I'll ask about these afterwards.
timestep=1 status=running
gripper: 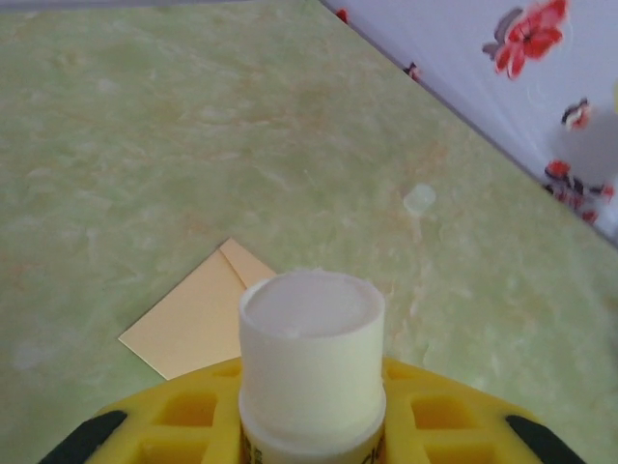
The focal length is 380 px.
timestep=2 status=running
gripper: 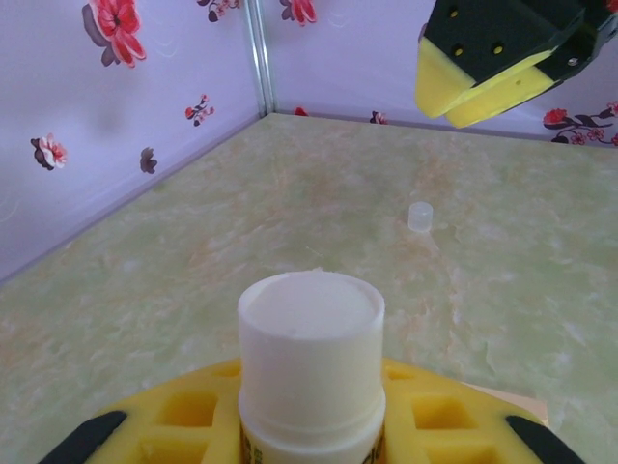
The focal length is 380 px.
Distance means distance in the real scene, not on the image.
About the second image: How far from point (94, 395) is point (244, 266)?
Approximately 17.6 cm.

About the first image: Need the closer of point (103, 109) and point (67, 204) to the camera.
Looks like point (67, 204).

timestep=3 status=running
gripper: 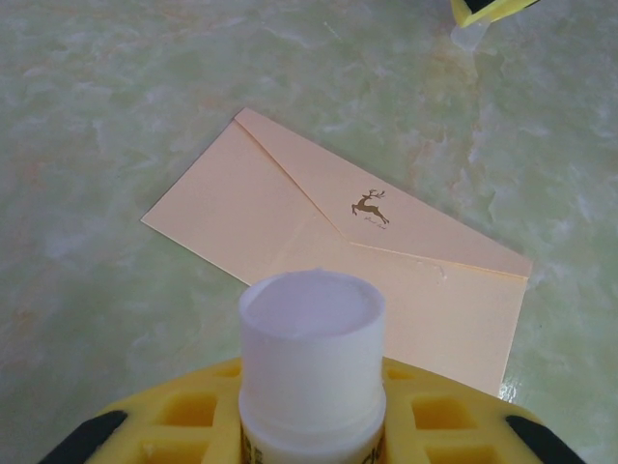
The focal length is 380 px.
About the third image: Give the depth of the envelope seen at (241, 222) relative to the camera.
Its depth is about 22.7 cm.

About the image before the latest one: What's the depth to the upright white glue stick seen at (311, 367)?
Depth: 5.4 cm.

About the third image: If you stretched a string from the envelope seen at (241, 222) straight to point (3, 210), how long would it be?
It comes to 13.2 cm.

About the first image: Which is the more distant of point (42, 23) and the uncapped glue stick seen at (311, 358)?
Point (42, 23) is more distant.

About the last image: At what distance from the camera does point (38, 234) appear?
Around 20.7 cm.

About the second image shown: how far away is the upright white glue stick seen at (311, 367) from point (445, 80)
Estimated: 17.6 cm.

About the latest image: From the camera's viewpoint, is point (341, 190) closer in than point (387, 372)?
no

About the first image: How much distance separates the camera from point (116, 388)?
21.4 cm, roughly.

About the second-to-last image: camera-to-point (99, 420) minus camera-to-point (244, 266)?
My estimate is -34.5 cm.

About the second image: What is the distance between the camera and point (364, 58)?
I'd say 68.1 cm.

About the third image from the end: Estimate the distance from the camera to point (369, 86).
Around 55.9 cm.

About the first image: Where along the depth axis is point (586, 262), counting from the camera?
50.9 cm from the camera.

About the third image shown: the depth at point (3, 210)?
About 21.0 cm.

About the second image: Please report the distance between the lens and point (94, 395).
Approximately 29.9 cm.

